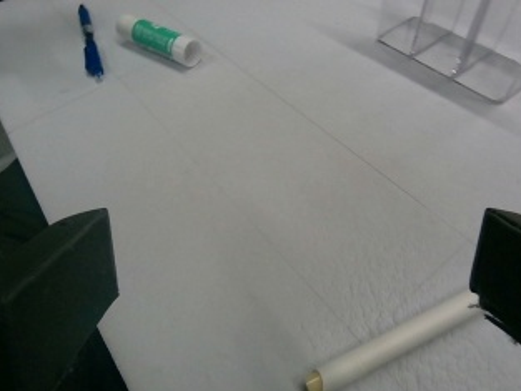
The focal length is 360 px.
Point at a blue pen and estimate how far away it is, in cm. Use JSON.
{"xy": [94, 65], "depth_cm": 33.8}
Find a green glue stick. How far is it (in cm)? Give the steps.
Pixel: (157, 39)
Opposite edges: (153, 52), (163, 27)
Apparent span = √((163 − 153)² + (52 − 27)²) = 27 px
True span ≈ 2.4 cm
Depth = focal length × true span ÷ apparent span = 360 × 2.4 ÷ 27 = 32.0 cm
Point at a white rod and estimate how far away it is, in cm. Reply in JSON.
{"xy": [333, 375], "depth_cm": 17.0}
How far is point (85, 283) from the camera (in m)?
0.075
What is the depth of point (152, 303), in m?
0.210
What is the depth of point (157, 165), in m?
0.271
